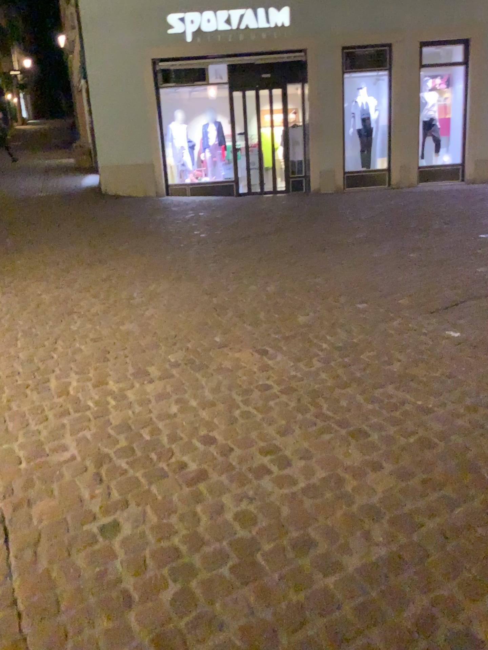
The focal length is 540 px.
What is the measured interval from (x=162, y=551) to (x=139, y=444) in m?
0.68

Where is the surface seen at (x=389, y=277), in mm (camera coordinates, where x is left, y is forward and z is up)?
(-1306, 4816, 368)

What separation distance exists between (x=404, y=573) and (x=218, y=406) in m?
1.27

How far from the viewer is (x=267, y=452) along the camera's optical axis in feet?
7.66

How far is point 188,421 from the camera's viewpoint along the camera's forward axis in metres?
2.59

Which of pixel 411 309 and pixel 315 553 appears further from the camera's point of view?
pixel 411 309

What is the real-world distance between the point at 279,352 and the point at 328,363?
0.32 meters

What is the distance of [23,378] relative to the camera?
303cm

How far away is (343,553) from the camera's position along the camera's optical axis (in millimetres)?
1772

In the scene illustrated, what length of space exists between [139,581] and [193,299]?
278 cm

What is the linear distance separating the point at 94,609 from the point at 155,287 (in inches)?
127

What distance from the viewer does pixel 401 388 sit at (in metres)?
2.88

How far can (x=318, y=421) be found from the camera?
8.43 ft

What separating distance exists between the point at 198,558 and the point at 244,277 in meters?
3.32

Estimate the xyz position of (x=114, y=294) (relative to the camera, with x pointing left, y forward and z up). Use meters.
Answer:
(1.05, 4.41, 0.19)

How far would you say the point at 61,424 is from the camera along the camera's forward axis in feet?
8.44

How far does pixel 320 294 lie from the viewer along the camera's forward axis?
14.4ft

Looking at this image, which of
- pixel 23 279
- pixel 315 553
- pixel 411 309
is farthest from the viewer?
pixel 23 279

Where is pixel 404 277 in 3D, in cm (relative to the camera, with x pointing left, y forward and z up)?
(-144, 480, 37)

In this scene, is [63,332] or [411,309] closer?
[63,332]

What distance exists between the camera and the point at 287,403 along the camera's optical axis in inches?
108

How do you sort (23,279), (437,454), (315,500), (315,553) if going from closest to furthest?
(315,553) < (315,500) < (437,454) < (23,279)

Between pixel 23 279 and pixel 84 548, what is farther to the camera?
pixel 23 279
